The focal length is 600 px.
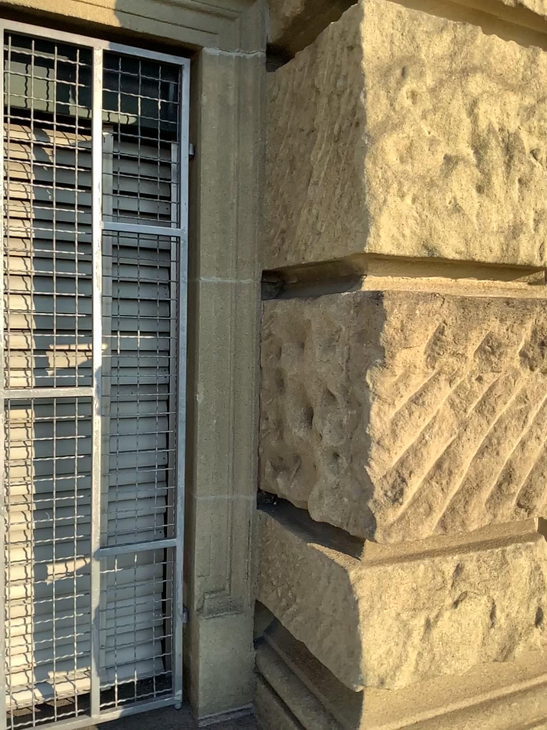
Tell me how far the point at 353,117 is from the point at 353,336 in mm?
385

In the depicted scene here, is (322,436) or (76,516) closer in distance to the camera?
(322,436)

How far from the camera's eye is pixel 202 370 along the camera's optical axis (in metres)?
1.42

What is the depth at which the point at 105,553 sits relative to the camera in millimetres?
1468

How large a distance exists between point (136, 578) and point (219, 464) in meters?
0.38

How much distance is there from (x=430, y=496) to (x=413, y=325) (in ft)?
1.02

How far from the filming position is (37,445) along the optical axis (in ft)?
4.49

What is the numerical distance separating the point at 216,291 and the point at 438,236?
1.77 feet

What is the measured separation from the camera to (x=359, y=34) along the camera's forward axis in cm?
105

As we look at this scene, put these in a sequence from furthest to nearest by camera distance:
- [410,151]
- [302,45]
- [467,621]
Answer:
[302,45] > [467,621] > [410,151]

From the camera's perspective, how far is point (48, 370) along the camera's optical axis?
138cm

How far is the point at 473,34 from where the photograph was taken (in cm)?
114

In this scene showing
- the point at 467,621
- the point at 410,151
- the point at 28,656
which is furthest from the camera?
the point at 28,656

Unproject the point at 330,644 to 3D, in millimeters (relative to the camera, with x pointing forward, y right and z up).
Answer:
(1110, 107, -528)

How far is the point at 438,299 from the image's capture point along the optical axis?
3.49 feet

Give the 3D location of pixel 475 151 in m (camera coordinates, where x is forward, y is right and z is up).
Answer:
(1.13, 0.38, 0.38)

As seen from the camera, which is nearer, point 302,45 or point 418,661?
point 418,661

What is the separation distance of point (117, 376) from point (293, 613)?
0.66 meters

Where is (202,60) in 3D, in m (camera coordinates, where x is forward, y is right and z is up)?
(1.36, -0.16, 0.67)

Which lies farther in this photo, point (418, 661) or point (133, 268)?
point (133, 268)

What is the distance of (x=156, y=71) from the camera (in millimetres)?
1394

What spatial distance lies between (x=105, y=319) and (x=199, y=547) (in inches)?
22.8

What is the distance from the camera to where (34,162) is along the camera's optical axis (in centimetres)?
132
